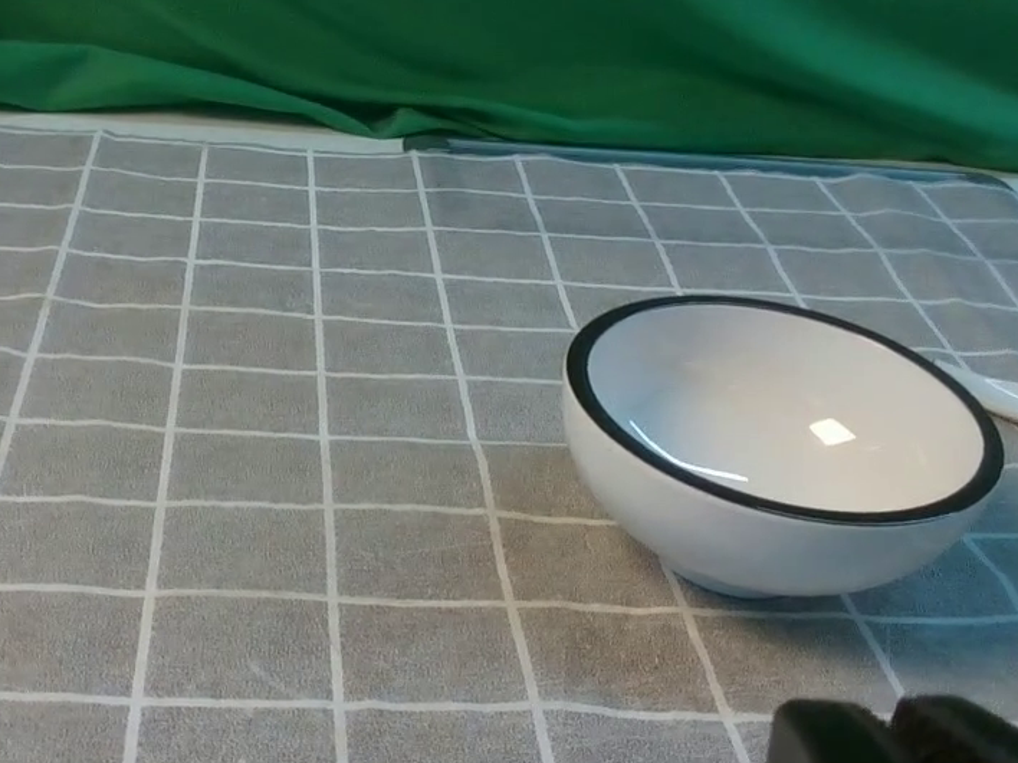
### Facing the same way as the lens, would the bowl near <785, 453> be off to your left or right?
right

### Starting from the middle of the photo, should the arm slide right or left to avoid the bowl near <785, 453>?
left

